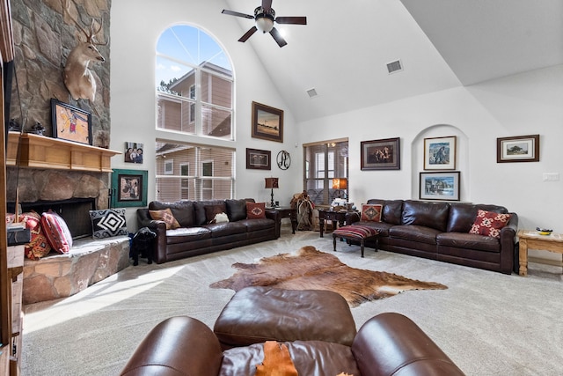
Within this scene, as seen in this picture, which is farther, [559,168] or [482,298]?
[559,168]

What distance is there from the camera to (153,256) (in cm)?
398

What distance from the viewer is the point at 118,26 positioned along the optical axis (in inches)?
172

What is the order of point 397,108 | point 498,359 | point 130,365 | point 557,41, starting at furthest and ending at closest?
point 397,108 → point 557,41 → point 498,359 → point 130,365

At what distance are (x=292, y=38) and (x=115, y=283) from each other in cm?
564

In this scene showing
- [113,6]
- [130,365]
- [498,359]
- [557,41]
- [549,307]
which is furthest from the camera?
[113,6]

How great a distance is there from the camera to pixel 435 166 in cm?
514

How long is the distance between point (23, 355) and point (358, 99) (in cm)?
648

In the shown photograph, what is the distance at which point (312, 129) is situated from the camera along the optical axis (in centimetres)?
723

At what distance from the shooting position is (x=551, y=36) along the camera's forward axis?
341 centimetres

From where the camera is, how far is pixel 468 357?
6.07 feet

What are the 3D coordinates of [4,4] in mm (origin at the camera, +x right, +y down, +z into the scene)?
(-1013, -670, 932)

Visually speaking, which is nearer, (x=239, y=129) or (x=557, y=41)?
(x=557, y=41)

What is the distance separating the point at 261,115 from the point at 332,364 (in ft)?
20.4

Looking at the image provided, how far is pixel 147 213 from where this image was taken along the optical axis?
4469 millimetres

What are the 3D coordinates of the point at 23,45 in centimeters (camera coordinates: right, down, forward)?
(-303, -167, 298)

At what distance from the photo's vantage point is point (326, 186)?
698 centimetres

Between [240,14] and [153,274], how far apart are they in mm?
4030

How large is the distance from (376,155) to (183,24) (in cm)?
506

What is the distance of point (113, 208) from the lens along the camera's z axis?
14.1 feet

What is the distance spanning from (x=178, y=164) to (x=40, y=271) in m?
3.09

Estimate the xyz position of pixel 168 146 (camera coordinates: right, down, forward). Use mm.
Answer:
(-2316, -847, 5211)
